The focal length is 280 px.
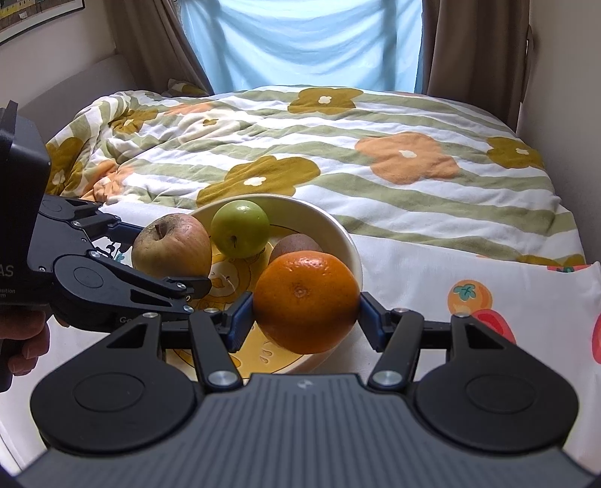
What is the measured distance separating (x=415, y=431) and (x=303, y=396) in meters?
0.023

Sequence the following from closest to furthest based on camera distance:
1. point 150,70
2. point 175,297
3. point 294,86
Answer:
point 175,297
point 294,86
point 150,70

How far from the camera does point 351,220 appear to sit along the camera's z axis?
1.826 ft

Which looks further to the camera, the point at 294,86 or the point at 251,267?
the point at 294,86

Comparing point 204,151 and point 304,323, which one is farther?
point 204,151

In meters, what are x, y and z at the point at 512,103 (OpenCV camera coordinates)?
(0.970, -0.601, 0.929)

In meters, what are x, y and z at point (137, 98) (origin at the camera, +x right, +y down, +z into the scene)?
(-0.881, -0.704, 1.168)

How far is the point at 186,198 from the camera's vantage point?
27.11 inches

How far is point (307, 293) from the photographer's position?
0.122 m

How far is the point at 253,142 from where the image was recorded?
86.2 cm

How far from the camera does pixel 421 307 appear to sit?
220 mm

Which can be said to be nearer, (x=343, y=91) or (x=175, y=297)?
(x=175, y=297)

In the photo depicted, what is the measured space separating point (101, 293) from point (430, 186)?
2.190 feet

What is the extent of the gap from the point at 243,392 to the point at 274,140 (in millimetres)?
865

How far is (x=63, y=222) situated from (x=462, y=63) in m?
1.417

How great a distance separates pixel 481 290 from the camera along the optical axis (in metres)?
0.221

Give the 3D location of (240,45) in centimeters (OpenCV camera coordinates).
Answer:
(-35.5, -103.9, 127.8)

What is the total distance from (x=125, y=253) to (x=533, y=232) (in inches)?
29.70

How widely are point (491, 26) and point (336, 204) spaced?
1152mm

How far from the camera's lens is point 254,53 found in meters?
1.301

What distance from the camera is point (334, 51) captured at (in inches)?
48.10

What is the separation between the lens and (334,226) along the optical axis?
9.72 inches

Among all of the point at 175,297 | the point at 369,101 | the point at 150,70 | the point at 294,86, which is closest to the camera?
the point at 175,297
